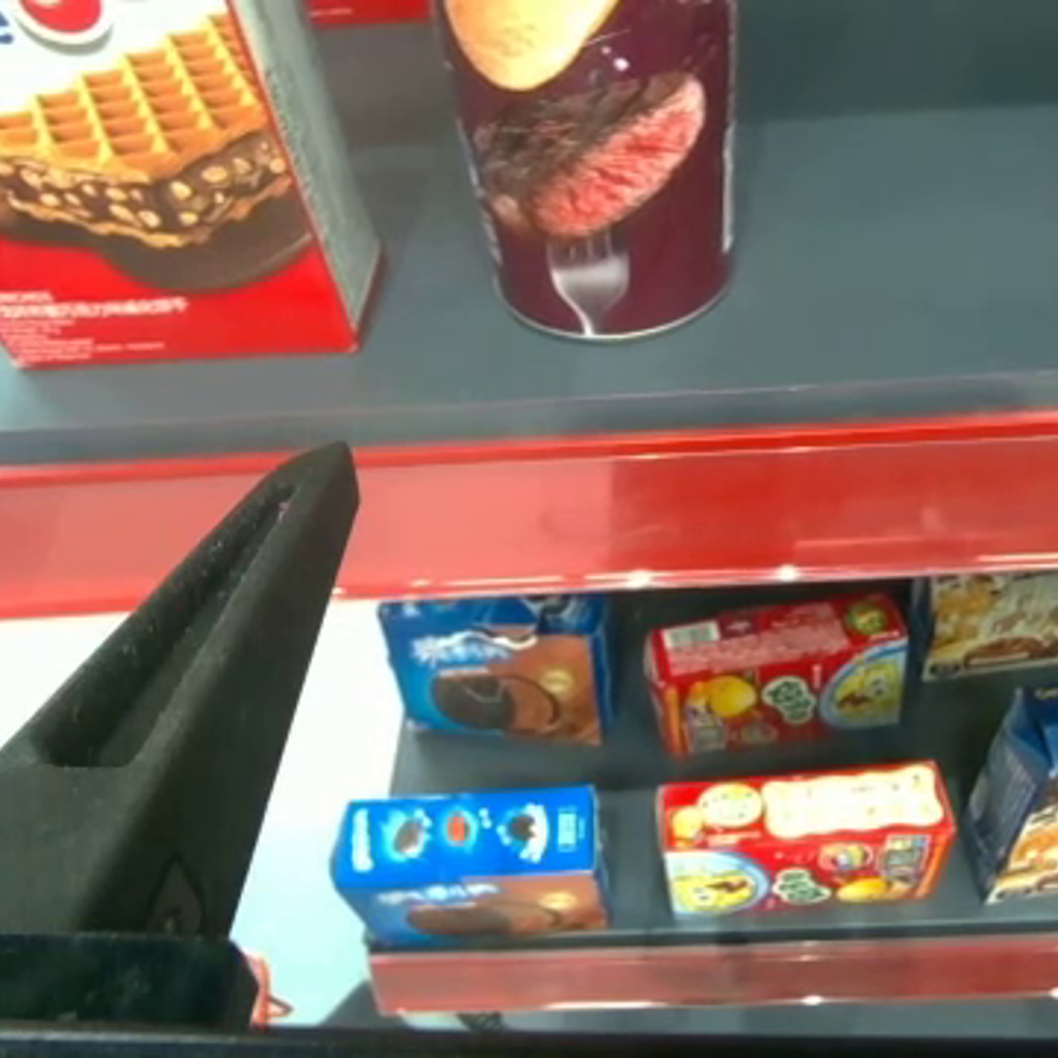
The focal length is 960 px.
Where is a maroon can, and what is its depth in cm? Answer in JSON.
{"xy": [589, 74], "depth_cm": 19.3}
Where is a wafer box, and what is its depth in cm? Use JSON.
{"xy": [101, 148], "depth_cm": 20.2}
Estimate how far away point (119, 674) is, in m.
0.09
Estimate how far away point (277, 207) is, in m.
0.21
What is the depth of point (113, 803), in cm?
7.5
